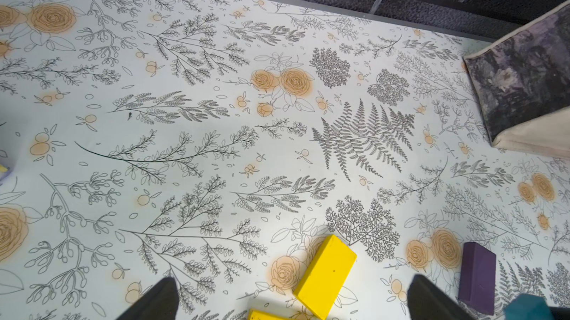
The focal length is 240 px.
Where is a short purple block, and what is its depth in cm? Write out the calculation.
Location: (477, 273)
Edge pixels: (460, 277), (495, 279)
Apparent size = sqrt((495 - 460)^2 + (279 - 277)^2) = 35 px
True size: about 3.5 cm
Distance = focal length * true size / apparent size = 240 * 3.5 / 35 = 24.0 cm
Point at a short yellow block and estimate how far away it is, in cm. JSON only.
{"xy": [317, 289], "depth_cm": 20.5}
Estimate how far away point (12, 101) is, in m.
0.21
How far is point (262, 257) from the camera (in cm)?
21.6
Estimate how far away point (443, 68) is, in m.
0.39
